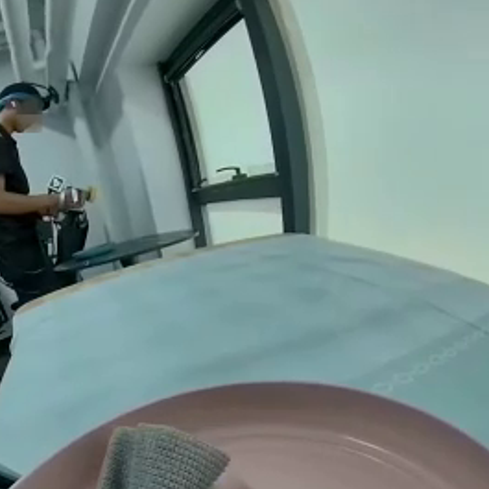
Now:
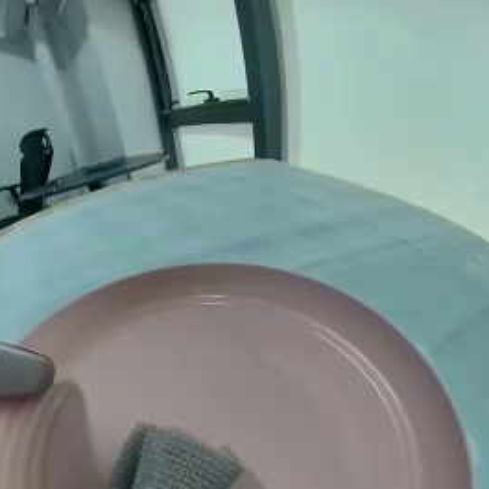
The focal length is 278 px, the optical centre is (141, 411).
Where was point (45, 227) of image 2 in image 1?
[75, 302]
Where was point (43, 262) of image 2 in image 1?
[64, 343]
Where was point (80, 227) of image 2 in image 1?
[108, 305]
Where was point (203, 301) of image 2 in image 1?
[263, 424]
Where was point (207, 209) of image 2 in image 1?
[248, 290]
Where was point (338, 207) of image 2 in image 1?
[390, 286]
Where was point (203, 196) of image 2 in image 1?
[241, 275]
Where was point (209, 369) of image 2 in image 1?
out of view
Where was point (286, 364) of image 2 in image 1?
out of view
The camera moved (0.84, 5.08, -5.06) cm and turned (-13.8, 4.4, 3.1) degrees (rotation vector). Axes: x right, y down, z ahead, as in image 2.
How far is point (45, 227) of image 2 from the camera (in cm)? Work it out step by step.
Match in image 1: (75, 302)
Lens distortion: too large to triangulate
Depth ~ 47.4 cm
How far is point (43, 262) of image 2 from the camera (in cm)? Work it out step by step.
Match in image 1: (64, 343)
Lens distortion: too large to triangulate
Depth ~ 35.0 cm
